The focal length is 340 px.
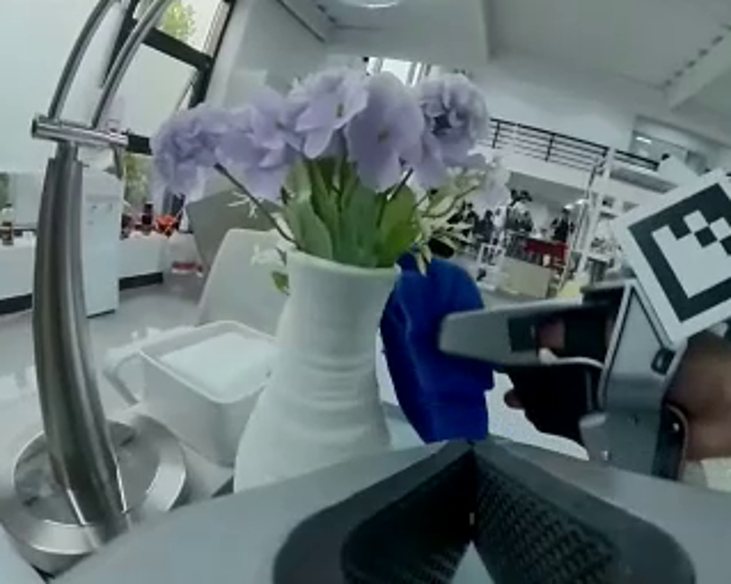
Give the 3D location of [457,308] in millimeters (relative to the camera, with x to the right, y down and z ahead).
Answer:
(58, 11, 217)

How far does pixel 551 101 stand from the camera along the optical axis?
3232 millimetres

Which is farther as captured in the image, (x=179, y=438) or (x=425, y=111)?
(x=179, y=438)

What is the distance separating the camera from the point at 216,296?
1.043 metres

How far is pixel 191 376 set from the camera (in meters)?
0.298

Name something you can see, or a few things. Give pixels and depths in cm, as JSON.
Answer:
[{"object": "cloth", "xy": [434, 351], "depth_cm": 21.6}, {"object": "pot", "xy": [319, 381], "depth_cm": 17.5}]

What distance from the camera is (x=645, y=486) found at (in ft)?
0.192

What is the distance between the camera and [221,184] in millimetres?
2795

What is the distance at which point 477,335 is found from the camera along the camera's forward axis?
0.185 m

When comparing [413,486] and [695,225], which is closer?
[413,486]

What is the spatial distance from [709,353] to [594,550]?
0.129 meters

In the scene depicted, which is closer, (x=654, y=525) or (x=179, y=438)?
(x=654, y=525)

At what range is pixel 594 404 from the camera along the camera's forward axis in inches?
6.24

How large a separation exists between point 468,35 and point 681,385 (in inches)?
143.66

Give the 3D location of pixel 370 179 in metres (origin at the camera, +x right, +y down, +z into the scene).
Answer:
(0.001, -0.047, 0.142)

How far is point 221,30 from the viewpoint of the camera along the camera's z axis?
8.578 ft

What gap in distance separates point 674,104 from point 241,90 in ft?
12.722

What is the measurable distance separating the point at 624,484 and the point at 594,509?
1.6 cm
